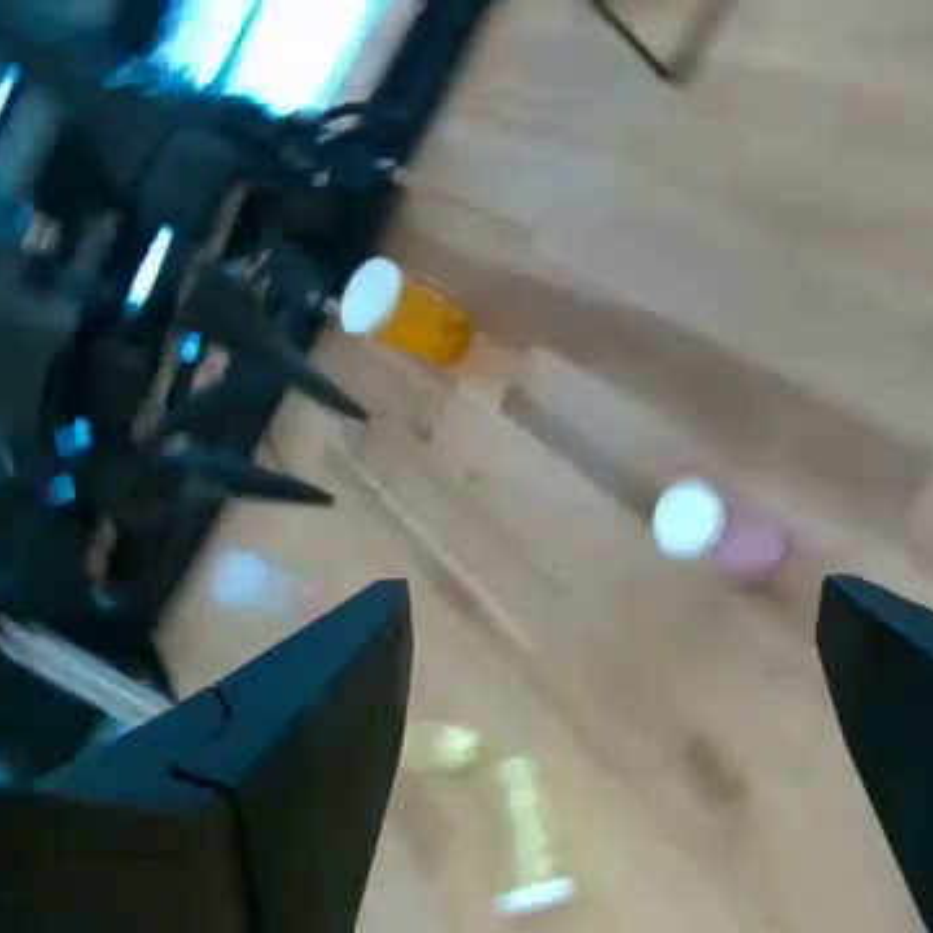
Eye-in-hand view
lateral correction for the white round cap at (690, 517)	right
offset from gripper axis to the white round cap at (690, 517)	right by 4.0 centimeters, then down by 6.7 centimeters
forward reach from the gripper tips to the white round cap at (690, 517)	18.1 centimeters
